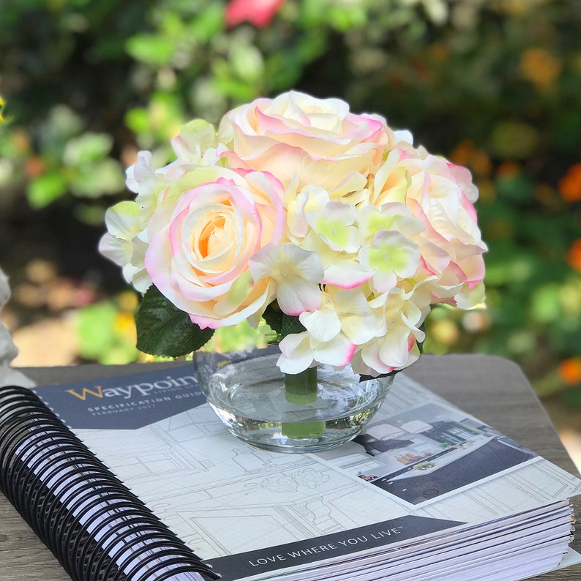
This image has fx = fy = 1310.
Give me the direct distance from the green stem at pixel (x=302, y=396) to the pink and cream rose at pixel (x=306, y=140). Report lengths in centimeters. Answer: About 15.8 centimetres
Give me the direct distance from the flower arrangement at pixel (x=298, y=235) to the clear glass vase at pixel (x=293, y=405). Report lengths in centimeters. Answer: About 12.5 centimetres
Give me the direct distance from pixel (x=436, y=202) to pixel (x=31, y=459). Report lengths in centimeters. Answer: About 27.0 centimetres
Give me the direct distance from pixel (x=315, y=132) to pixel (x=244, y=370). Report lengths in centimeters. Answer: About 17.4 centimetres
Say the depth of the clear glass vase. Report lengths in centimeters. Answer: About 76.0 centimetres
